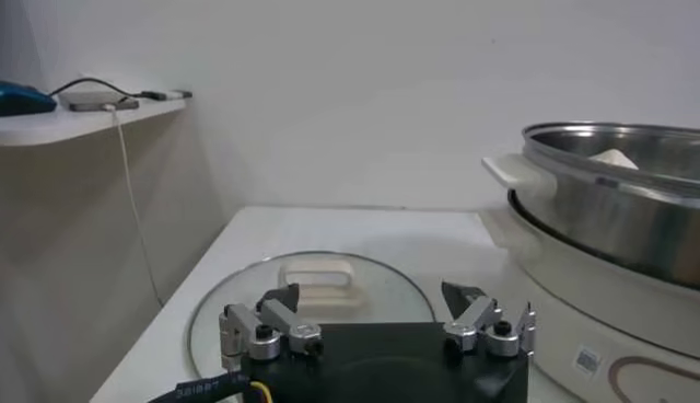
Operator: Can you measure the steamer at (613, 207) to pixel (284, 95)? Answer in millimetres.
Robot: 560
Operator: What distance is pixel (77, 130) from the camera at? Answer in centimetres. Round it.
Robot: 41
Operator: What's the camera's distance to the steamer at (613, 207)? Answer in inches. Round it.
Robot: 10
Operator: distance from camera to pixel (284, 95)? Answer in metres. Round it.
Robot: 0.67
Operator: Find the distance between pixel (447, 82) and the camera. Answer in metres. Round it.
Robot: 0.66
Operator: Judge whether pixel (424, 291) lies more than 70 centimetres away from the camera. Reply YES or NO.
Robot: NO.
